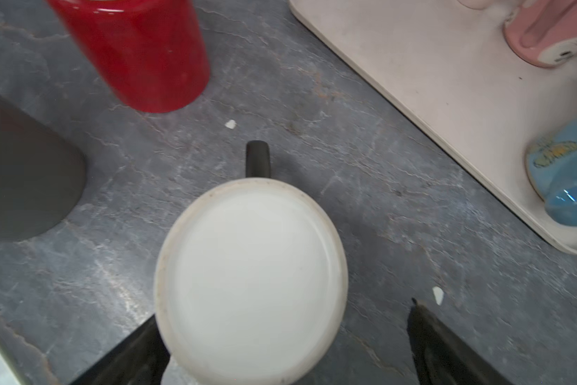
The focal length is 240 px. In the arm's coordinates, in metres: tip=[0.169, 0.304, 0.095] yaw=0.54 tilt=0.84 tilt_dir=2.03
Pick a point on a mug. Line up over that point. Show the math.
Mug: pixel (254, 253)
Going straight down, the gripper lands at: (277, 305)
Offset right in the image ~ -0.013 m
Offset up in the image ~ 0.023 m
Image right, in the arm's axes = (cos(yaw), sin(yaw)) = (cos(0.54), sin(0.54)) = (0.858, 0.514)
Image up, in the arm's axes = (-sin(yaw), cos(yaw)) = (-0.514, 0.858)
Move = offset right * image right + offset up * image up = -0.013 * (0.858, 0.514) + 0.023 * (-0.514, 0.858) = (-0.023, 0.013) m
Goal = tip + move = (0.169, 0.304) + (-0.023, 0.013) = (0.146, 0.317) m
Length of the move = sqrt((-0.023)**2 + 0.013**2) = 0.026 m
Lined up before moving (within 0.02 m)? 0.026 >= 0.02, so no
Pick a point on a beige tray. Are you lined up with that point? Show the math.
Beige tray: pixel (429, 50)
Going straight down, the gripper lands at: (277, 305)
Offset right in the image ~ 0.168 m
Offset up in the image ~ 0.244 m
Image right, in the arm's axes = (cos(yaw), sin(yaw)) = (cos(0.54), sin(0.54)) = (0.858, 0.514)
Image up, in the arm's axes = (-sin(yaw), cos(yaw)) = (-0.514, 0.858)
Move = offset right * image right + offset up * image up = 0.168 * (0.858, 0.514) + 0.244 * (-0.514, 0.858) = (0.019, 0.296) m
Goal = tip + move = (0.169, 0.304) + (0.019, 0.296) = (0.188, 0.600) m
Length of the move = sqrt(0.019**2 + 0.296**2) = 0.297 m
Lined up (within 0.02 m)? 0.297 >= 0.02, so no
